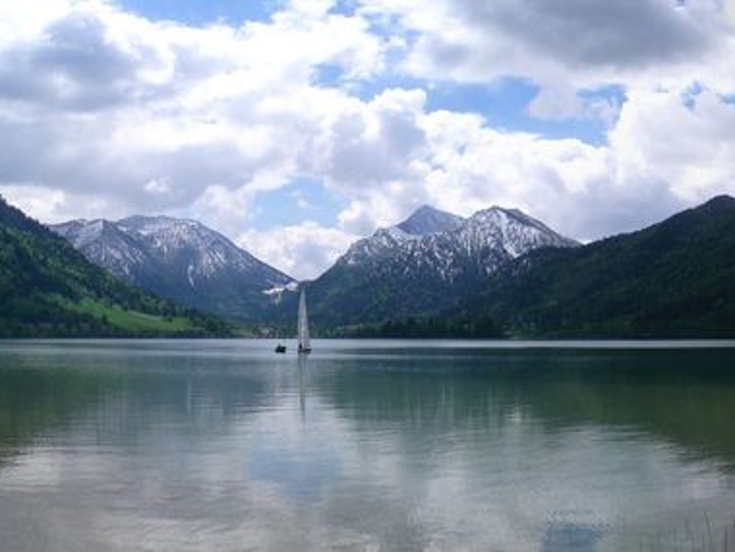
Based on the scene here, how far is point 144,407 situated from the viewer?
222 ft

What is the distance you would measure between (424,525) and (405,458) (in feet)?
47.1

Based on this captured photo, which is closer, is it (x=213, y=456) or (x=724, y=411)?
(x=213, y=456)

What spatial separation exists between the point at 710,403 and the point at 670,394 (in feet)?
33.0

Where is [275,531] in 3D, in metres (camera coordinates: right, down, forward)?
(-2.52, 7.00, 27.42)

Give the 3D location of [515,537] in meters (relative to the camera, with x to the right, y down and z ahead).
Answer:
(3.90, 6.93, 27.02)

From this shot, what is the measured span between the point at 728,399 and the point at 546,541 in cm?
5170

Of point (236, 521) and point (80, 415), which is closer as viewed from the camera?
point (236, 521)

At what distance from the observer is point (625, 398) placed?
253 ft

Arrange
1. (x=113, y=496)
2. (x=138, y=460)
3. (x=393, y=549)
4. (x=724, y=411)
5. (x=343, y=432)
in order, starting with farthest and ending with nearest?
1. (x=724, y=411)
2. (x=343, y=432)
3. (x=138, y=460)
4. (x=113, y=496)
5. (x=393, y=549)

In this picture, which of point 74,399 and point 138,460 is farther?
point 74,399

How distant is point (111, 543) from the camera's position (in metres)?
25.4

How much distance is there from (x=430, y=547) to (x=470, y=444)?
22.3 metres

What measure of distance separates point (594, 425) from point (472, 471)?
1962 centimetres

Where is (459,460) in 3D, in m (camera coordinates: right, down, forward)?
(3.80, 7.66, 42.27)

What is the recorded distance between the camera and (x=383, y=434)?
51.9 meters

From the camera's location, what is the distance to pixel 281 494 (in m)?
33.5

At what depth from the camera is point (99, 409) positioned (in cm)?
6482

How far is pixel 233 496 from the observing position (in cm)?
3301

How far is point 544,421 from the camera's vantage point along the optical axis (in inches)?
2324

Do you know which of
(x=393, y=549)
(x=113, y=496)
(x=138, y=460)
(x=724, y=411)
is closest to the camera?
(x=393, y=549)

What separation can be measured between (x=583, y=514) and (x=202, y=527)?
11300 millimetres

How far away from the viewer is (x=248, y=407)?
70.1 metres
